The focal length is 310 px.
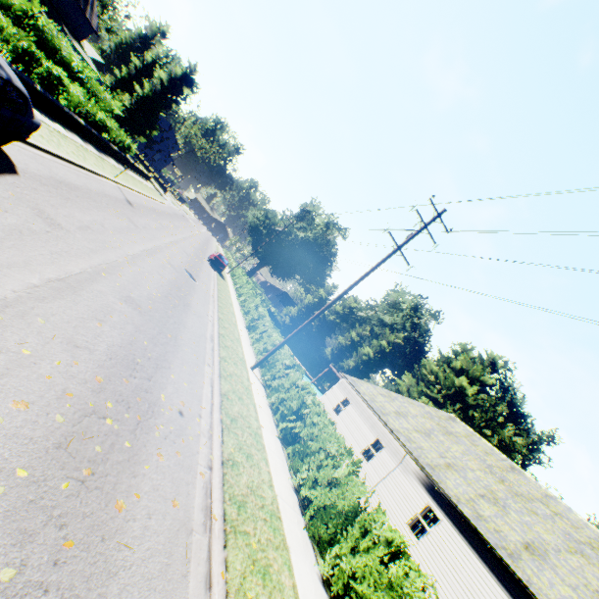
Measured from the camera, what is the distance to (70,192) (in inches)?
395

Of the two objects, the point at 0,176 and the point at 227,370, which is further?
the point at 227,370

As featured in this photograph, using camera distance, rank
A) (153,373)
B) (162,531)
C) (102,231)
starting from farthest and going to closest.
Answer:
(102,231), (153,373), (162,531)

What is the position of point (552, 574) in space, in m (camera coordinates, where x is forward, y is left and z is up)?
(11.80, -9.37, -10.20)

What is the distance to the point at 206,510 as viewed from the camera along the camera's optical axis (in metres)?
5.04

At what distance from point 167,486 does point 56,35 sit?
28.5 m

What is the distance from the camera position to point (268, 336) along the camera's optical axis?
18539 millimetres

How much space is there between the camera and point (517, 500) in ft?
51.2

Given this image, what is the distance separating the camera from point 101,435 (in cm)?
421

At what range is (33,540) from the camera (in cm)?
275

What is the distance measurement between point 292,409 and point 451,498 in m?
9.39

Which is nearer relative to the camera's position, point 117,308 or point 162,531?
point 162,531

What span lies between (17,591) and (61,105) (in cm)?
1982

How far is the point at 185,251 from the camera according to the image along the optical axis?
23730 millimetres

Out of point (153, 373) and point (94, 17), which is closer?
point (153, 373)

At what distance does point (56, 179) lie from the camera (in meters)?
9.75

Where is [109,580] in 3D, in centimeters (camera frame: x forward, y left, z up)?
(306, 183, -271)

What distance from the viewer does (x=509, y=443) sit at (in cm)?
4564

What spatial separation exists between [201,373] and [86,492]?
5545mm

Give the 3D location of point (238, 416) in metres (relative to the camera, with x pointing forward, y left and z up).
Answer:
(8.81, 1.69, -3.26)

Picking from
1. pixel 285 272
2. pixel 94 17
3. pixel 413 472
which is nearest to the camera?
pixel 413 472

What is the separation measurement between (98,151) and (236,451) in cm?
2200

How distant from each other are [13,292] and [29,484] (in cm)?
296
